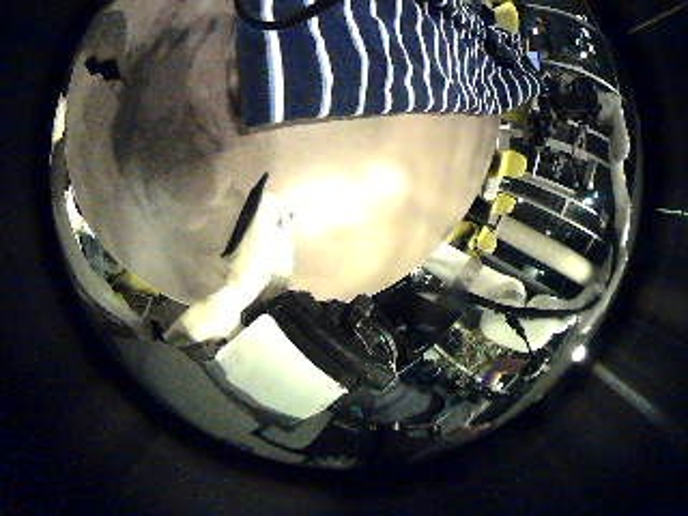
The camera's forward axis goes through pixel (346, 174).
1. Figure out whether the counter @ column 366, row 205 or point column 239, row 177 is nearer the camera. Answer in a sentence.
Of point column 239, row 177 and the counter @ column 366, row 205, the camera is closer to point column 239, row 177.
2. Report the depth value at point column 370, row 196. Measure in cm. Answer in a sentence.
From the viewpoint of this photo, point column 370, row 196 is 15.3 centimetres away.
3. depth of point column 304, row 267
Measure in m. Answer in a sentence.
Point column 304, row 267 lies at roughly 0.138 metres from the camera.
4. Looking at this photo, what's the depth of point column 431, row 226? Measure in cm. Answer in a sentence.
The camera is separated from point column 431, row 226 by 24.7 centimetres.
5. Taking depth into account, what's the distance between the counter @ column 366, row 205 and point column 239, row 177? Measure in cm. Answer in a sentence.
In the real scene, the counter @ column 366, row 205 and point column 239, row 177 are separated by 11.0 centimetres, point to point.
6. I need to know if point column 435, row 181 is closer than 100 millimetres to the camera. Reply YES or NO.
NO
